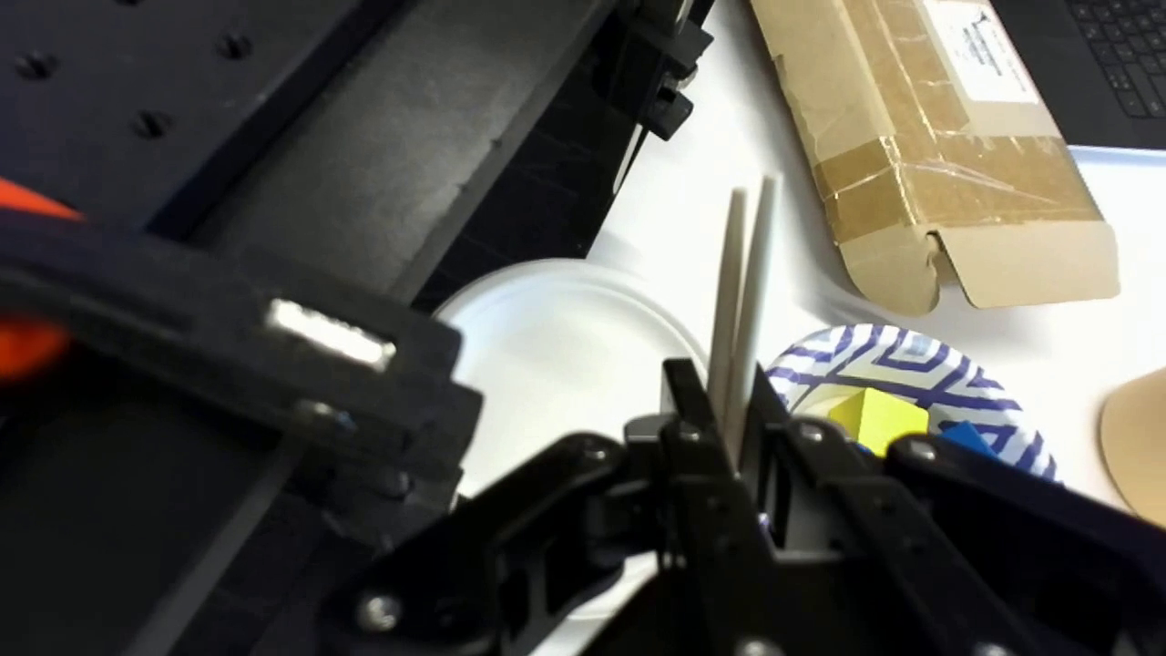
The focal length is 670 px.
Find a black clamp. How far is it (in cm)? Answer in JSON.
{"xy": [364, 346], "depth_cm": 8.9}
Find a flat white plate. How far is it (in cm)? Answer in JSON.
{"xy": [557, 354], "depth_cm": 30.0}
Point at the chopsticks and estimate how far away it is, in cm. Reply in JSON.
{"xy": [751, 272], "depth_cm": 14.9}
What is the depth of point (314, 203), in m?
0.148
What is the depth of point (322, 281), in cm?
9.2
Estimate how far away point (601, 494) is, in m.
0.115
